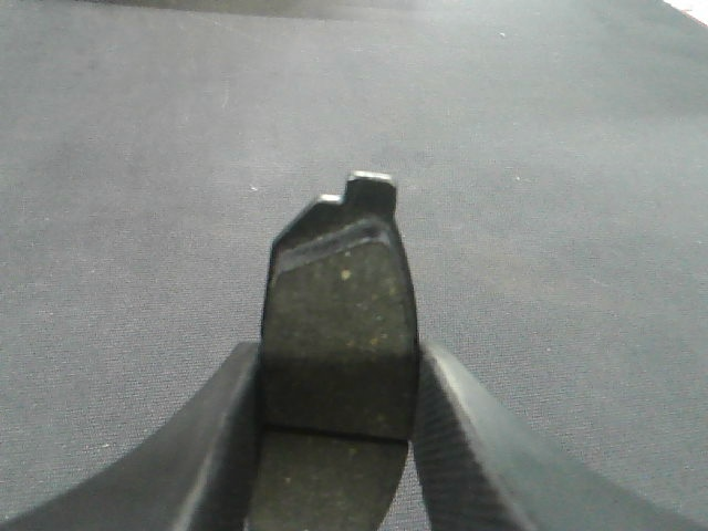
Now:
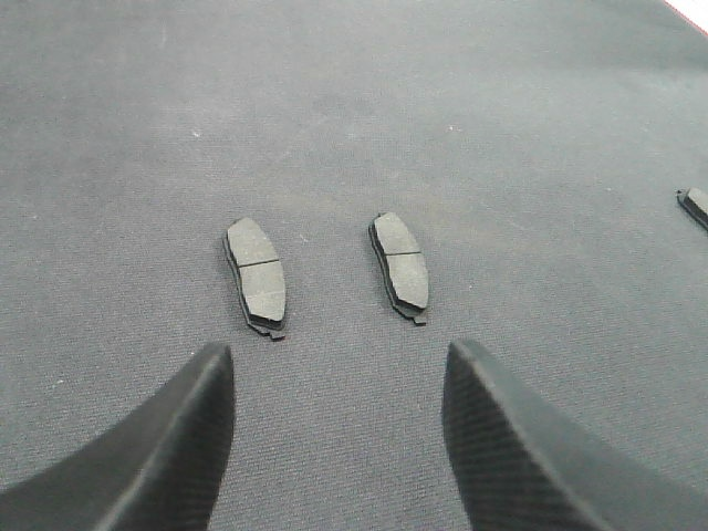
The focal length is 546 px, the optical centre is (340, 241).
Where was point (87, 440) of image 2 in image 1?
hidden
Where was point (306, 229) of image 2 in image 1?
hidden
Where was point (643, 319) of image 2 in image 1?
out of view
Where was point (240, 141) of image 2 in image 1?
[298, 194]
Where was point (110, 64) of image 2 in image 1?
[174, 123]
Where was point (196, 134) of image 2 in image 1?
[254, 188]
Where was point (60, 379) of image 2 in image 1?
[106, 443]
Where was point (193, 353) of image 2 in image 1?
hidden
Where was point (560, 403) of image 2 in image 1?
[662, 488]
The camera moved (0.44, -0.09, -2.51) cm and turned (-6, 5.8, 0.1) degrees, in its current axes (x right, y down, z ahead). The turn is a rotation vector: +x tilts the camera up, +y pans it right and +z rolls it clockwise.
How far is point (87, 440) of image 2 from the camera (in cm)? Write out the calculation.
Same point in image 1: hidden, so can't triangulate
Depth ≈ 32.5 cm
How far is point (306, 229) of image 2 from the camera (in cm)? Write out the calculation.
Same point in image 1: hidden, so can't triangulate
Depth ≈ 46.9 cm
